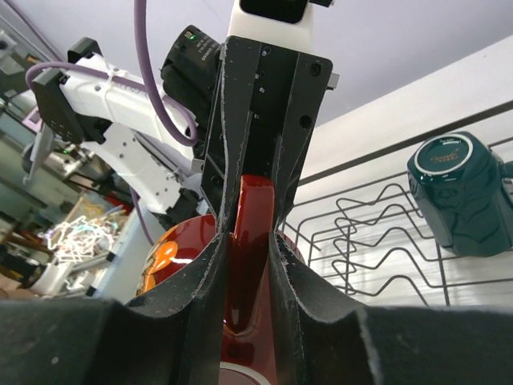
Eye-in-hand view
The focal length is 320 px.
If this photo were rotated 180 degrees, would the dish rack @ (367, 241) end up left of centre? Yes.
Measuring sideways from the teal mug @ (460, 184), which edge of the frame, right or left, could a ruler reach in the shortest distance? Right.
